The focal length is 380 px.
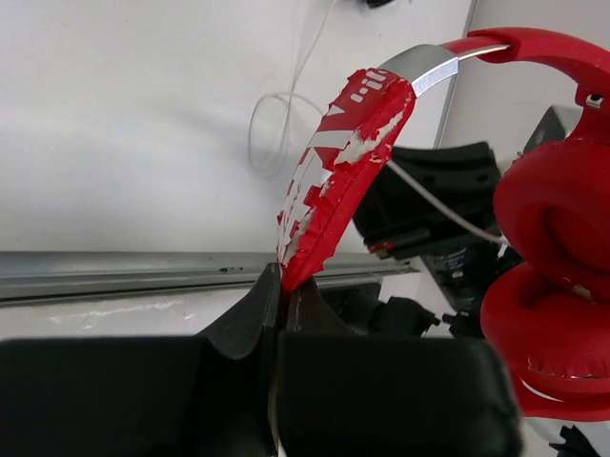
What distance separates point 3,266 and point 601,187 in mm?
355

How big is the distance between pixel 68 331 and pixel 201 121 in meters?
0.22

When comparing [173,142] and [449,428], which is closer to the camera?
[449,428]

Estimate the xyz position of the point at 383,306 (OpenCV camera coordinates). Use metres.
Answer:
(0.122, 0.115, 0.581)

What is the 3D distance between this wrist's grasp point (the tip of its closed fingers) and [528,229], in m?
0.11

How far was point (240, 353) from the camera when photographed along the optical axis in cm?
6.2

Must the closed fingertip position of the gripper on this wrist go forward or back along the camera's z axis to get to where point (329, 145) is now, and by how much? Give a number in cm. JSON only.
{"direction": "back", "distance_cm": 4.2}

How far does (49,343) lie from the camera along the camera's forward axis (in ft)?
0.11

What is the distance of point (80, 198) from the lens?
0.961 feet

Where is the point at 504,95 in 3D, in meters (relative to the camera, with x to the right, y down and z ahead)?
(0.407, -0.278, 0.756)

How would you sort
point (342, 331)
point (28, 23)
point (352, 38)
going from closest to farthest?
point (342, 331) → point (28, 23) → point (352, 38)

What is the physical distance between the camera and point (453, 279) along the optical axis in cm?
29.6

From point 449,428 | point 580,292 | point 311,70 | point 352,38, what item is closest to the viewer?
point 449,428

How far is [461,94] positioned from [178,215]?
2.321ft

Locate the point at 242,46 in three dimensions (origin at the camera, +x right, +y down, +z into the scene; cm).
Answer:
(-6.1, -18.2, 36.5)

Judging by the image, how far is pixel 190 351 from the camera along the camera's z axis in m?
0.04

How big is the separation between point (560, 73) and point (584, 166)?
0.72m

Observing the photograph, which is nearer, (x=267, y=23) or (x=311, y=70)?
(x=267, y=23)

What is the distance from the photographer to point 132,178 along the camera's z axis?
1.047 ft

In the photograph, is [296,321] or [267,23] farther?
[267,23]

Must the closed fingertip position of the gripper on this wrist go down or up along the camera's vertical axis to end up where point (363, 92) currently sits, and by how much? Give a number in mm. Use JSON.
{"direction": "up", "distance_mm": 57}

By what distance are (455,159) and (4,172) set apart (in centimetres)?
31.2

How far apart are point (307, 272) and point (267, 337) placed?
0.122 ft

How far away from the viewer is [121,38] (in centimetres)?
28.4

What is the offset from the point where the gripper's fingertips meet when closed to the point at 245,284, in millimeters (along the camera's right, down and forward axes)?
(-65, 45, 296)

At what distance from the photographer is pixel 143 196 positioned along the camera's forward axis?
1.085 ft

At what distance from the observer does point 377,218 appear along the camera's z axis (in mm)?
276
